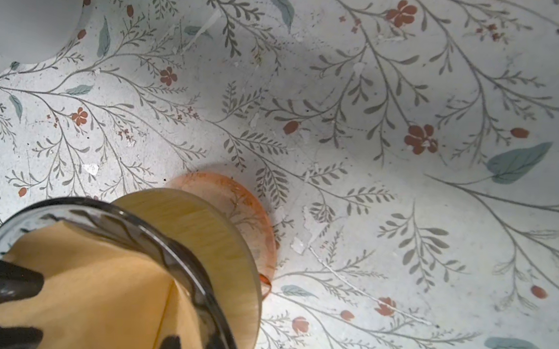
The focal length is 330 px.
pixel <406, 230> depth value: 24 cm
pixel <511, 294> distance from viewpoint: 24 cm
measured distance pixel <527, 41> to pixel <511, 294>: 14 cm
pixel <521, 255> depth estimate: 24 cm
measured depth of pixel <389, 17>: 24 cm
sensor-to-pixel <305, 34> distance: 24 cm
distance pixel <406, 230> to pixel <389, 17>: 13 cm
